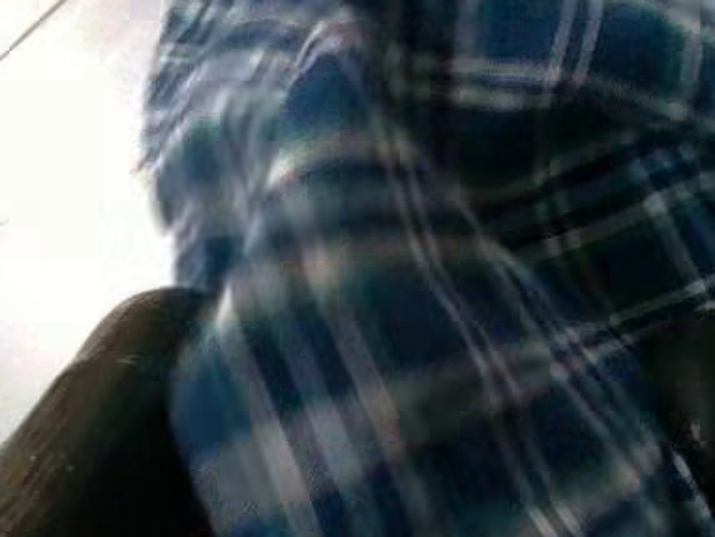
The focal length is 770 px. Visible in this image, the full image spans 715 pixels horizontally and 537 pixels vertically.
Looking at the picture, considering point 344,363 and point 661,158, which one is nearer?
point 344,363

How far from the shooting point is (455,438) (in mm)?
73

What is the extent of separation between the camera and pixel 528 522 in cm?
7.3

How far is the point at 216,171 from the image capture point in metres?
0.107

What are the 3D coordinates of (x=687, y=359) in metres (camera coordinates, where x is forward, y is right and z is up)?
(0.077, 0.034, -0.009)

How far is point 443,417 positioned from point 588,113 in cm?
4.8

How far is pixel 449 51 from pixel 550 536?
0.056m

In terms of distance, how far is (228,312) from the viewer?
7.3cm

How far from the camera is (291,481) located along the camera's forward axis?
0.226 feet

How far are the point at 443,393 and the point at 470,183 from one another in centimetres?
3.2

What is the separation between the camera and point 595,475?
0.080 meters

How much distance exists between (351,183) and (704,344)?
0.040 m

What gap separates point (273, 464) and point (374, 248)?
2.2cm

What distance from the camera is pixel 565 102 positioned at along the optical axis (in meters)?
0.097

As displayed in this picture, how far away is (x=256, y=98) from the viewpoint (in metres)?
0.103

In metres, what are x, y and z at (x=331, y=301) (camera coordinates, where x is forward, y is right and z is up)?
(0.073, -0.002, -0.003)

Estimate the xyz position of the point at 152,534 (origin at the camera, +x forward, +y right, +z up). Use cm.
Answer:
(6.8, -1.8, -2.4)

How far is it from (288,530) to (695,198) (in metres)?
0.069

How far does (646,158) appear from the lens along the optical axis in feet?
0.328
